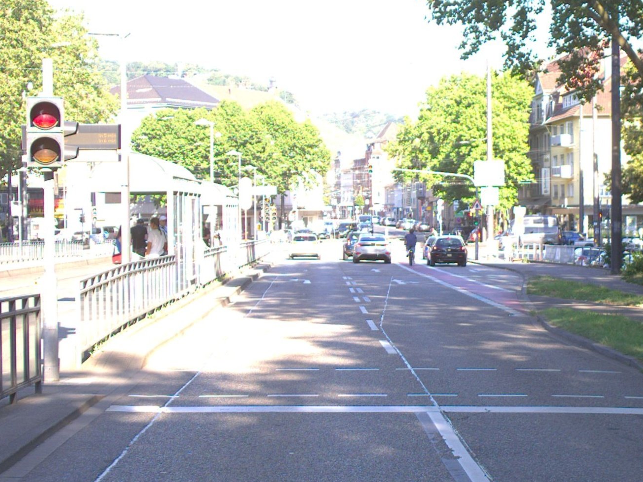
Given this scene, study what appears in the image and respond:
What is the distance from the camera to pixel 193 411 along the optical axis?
50.9ft

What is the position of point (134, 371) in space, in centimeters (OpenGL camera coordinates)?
(-219, -152, -1974)

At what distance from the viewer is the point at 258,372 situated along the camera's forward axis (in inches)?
778

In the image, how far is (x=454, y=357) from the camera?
21.9m

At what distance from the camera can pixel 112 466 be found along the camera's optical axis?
11.8 m

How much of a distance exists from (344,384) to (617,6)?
3448 centimetres

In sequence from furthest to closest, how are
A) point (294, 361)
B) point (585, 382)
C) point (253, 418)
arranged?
point (294, 361) → point (585, 382) → point (253, 418)

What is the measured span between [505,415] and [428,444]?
7.56ft

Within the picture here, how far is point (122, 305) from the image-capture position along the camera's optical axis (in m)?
22.6

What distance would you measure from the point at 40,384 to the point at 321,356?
22.4 ft

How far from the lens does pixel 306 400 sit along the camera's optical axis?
16538 mm

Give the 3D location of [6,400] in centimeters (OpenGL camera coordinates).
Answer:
(-266, -134, -1427)

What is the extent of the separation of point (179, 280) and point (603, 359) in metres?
11.1

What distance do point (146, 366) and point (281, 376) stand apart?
6.26 ft

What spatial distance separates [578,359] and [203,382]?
19.1ft

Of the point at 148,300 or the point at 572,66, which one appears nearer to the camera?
the point at 148,300

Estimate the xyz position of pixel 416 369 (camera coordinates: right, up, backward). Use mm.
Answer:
(1125, -1518, -19915)

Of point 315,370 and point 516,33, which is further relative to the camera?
point 516,33

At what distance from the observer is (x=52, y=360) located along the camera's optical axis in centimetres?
1671

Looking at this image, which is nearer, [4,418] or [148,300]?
[4,418]

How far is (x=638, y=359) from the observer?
21.4m

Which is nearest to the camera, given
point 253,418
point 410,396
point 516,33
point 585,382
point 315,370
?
point 253,418

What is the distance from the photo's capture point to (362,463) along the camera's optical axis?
12.0 metres
